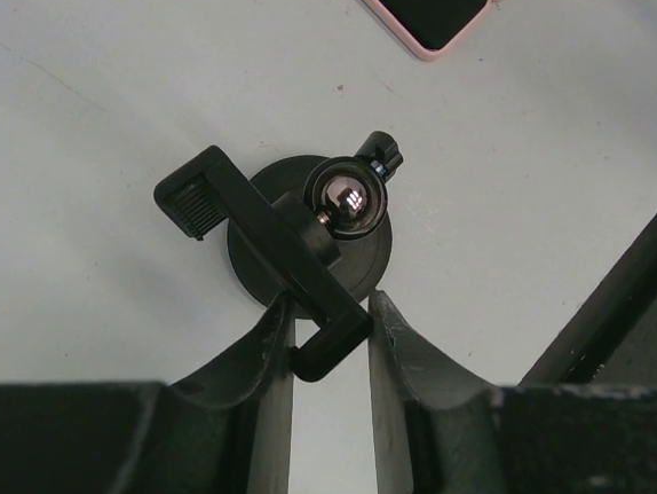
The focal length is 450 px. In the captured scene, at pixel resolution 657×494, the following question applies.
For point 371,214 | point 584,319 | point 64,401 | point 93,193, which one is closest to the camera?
point 64,401

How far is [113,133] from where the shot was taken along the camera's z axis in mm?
306

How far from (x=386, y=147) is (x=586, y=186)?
0.876 feet

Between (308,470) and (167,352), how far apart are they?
0.123 meters

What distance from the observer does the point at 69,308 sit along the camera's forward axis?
294mm

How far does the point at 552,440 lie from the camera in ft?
0.102

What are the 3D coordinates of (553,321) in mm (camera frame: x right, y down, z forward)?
(169, 56, 329)

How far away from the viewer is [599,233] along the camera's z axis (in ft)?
1.110

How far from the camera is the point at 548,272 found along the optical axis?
0.332 m

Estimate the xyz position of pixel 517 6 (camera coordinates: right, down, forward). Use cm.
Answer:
(15.0, -19.0, 34.5)

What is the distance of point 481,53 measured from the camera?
33.9cm

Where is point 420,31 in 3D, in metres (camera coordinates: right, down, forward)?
(0.068, -0.160, 0.327)

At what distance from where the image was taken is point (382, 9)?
1.067ft

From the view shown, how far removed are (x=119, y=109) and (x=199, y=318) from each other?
0.152 metres

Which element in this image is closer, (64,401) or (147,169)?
(64,401)

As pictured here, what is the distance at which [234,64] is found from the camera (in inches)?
12.53

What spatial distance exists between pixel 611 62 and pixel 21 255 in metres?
0.458

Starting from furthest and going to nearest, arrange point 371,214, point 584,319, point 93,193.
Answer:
point 584,319 > point 93,193 > point 371,214

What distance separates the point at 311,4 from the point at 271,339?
300 mm

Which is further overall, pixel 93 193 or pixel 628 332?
pixel 628 332

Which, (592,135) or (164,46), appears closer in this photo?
(164,46)

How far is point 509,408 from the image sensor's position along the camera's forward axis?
0.110 feet

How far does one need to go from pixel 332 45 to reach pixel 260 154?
3.86 inches
